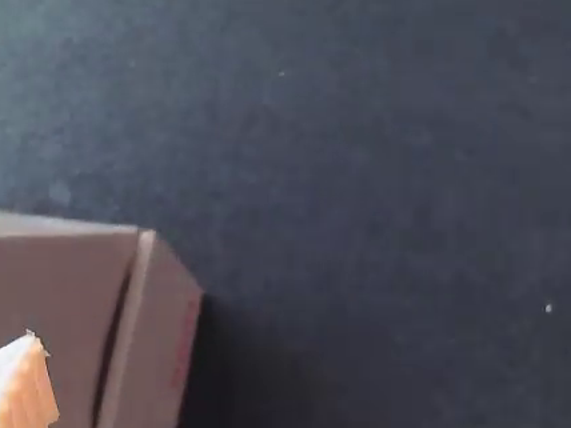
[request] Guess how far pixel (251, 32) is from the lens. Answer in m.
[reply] About 0.433 m
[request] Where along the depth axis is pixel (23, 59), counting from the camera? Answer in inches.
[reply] About 17.9 in
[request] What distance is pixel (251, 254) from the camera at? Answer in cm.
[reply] About 37.6 cm
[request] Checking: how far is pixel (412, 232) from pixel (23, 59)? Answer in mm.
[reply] About 280 mm
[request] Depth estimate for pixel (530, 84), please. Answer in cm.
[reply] About 39.3 cm
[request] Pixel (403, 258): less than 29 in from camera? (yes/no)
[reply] Yes
